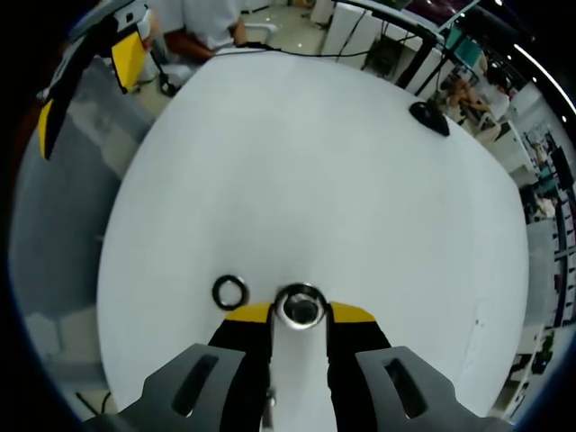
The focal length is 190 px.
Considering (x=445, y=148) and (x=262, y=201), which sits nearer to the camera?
(x=262, y=201)

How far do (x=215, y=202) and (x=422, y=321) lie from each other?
0.28 meters

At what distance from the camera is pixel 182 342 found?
0.14m

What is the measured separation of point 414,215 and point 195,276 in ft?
0.85

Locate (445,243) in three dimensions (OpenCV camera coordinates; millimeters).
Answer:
(215, 33, 209)

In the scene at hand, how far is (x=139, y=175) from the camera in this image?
17.4cm

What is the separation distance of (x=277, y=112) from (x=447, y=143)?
13.77 inches

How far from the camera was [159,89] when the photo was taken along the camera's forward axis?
598 mm

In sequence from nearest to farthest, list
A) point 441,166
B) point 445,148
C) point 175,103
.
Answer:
1. point 175,103
2. point 441,166
3. point 445,148

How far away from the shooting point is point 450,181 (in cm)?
24.6

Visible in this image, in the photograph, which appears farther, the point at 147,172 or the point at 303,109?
the point at 303,109

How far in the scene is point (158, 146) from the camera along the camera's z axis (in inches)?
7.42

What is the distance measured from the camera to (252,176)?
0.634ft

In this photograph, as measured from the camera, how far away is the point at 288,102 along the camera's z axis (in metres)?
0.23

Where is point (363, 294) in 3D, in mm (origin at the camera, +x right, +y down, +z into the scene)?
(70, 76, 175)

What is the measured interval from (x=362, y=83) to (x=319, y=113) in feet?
0.52

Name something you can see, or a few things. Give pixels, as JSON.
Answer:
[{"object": "washer", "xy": [279, 304]}]

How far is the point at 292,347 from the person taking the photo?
5.98 inches
